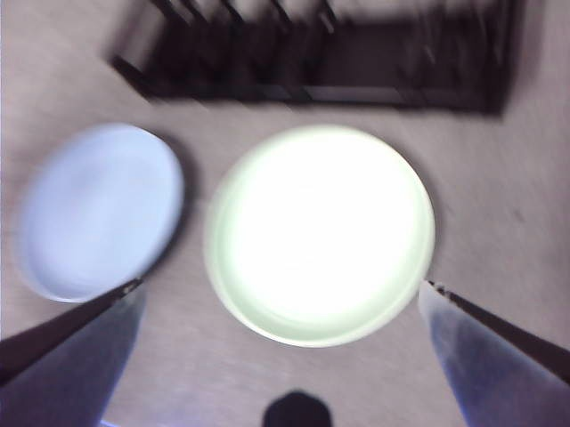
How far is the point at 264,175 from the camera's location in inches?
16.28

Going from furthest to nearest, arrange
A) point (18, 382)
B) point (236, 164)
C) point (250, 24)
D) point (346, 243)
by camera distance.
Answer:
point (250, 24) → point (236, 164) → point (346, 243) → point (18, 382)

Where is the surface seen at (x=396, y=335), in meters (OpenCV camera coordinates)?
(0.085, 0.101, 0.327)

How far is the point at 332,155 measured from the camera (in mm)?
399

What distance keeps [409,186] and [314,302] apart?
13.4 cm

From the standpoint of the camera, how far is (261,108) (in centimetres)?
44.8

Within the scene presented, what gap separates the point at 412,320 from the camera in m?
0.327

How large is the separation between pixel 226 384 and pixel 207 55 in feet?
1.114

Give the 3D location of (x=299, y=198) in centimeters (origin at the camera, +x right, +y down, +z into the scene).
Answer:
(0.7, -1.3, 39.4)

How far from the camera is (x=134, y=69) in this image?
0.461 meters

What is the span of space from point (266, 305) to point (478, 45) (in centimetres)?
30.8

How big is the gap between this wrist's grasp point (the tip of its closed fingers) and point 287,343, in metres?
0.227

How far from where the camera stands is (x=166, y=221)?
42.6cm

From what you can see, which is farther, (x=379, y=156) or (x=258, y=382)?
(x=379, y=156)

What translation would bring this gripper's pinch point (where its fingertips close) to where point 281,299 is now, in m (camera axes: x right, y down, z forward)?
(-0.009, 0.053, 0.230)

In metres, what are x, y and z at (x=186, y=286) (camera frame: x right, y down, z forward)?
(-0.104, 0.073, 0.396)

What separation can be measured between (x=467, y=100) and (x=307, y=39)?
16.6 cm

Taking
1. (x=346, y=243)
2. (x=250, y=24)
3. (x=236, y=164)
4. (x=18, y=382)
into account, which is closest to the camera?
(x=18, y=382)

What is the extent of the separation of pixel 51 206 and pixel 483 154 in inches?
18.20

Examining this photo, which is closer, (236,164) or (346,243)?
(346,243)

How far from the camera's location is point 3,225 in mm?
497

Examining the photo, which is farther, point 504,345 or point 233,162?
point 233,162

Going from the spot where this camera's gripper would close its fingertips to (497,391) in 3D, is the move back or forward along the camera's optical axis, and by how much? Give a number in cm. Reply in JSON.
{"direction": "back", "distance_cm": 3.9}

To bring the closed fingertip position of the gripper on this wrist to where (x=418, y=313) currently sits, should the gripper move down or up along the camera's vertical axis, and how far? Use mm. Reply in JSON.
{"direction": "down", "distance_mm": 57}

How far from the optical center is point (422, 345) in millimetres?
319

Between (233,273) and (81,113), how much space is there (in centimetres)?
32.2

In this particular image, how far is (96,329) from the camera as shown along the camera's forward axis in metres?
0.096
